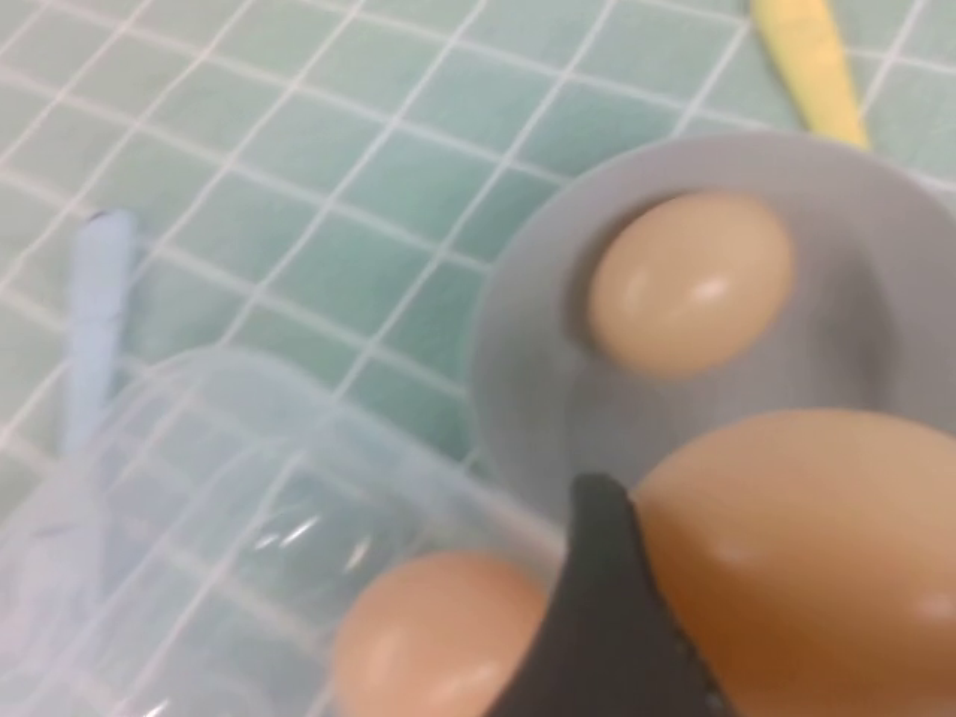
- how wide the egg at (692, 283) is in cm? Roughly is fine. Say it as you would aloud.
- Five centimetres
- What depth does the camera see the bowl at (861, 336) at in cm? Roughly is fine. Say it as you would aloud.
- Twenty-two centimetres
